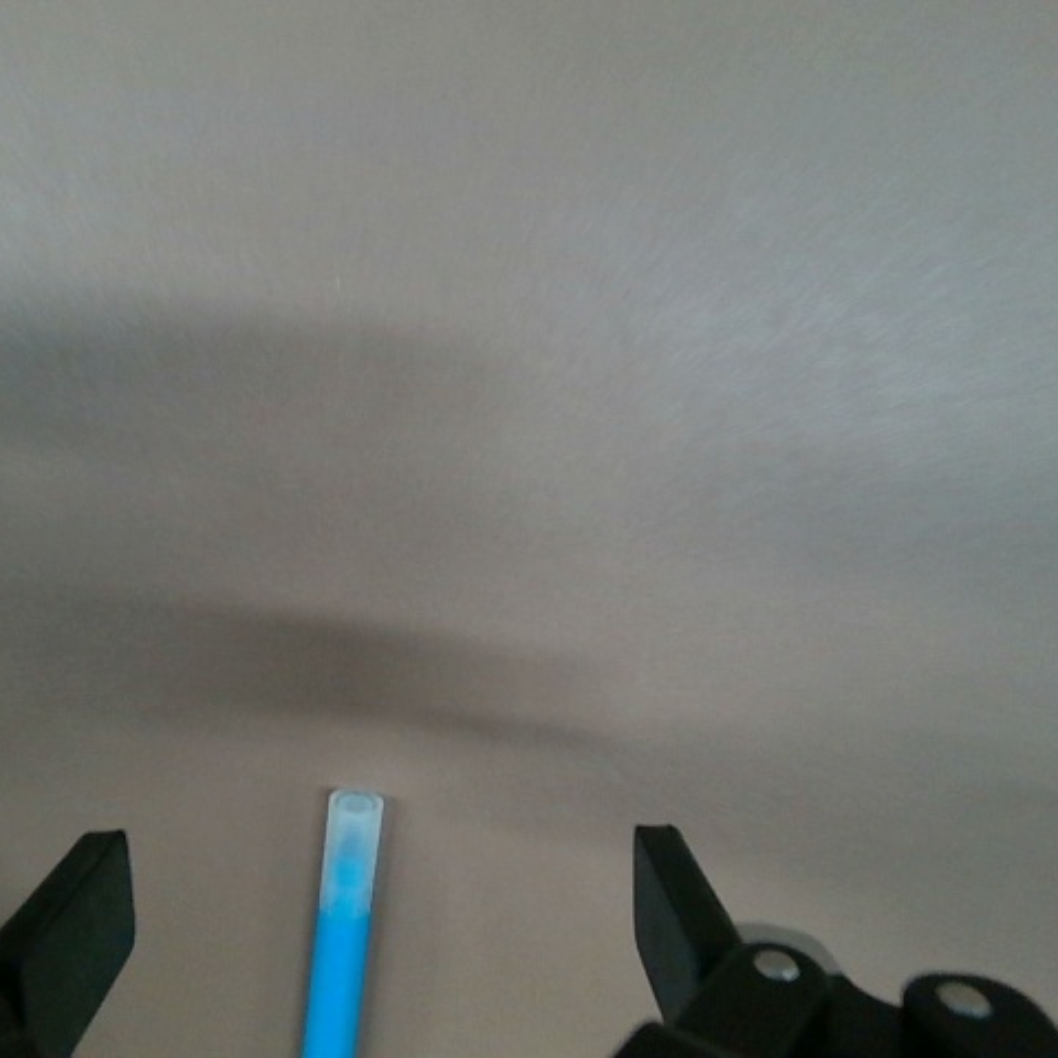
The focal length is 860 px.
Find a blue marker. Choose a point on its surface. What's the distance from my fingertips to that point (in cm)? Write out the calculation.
Where the fingertips would meet: pixel (383, 843), depth ≈ 16.4 cm
Blue marker: pixel (340, 926), depth ≈ 24.0 cm
Ahead = object depth − fingertip depth = 24.0 − 16.4 = 7.6 cm
Right of the fingertips ≈ -1.7 cm
Down from the fingertips ≈ 5.2 cm
Distance = √(ahead² + right² + down²) = √(7.6² + (-1.7)² + 5.2²) = 9.4 cm
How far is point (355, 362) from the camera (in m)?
0.22
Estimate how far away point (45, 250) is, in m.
0.21
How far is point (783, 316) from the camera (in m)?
0.21
